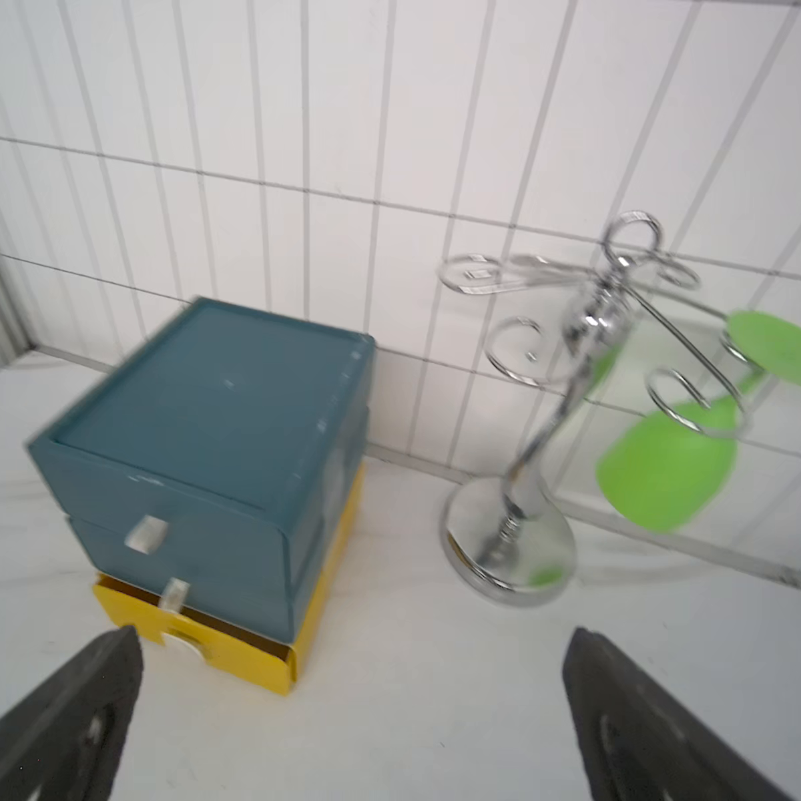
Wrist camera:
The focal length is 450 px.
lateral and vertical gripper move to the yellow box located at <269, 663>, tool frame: 7 cm to the left, 25 cm down
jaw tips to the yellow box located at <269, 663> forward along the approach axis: 18 cm
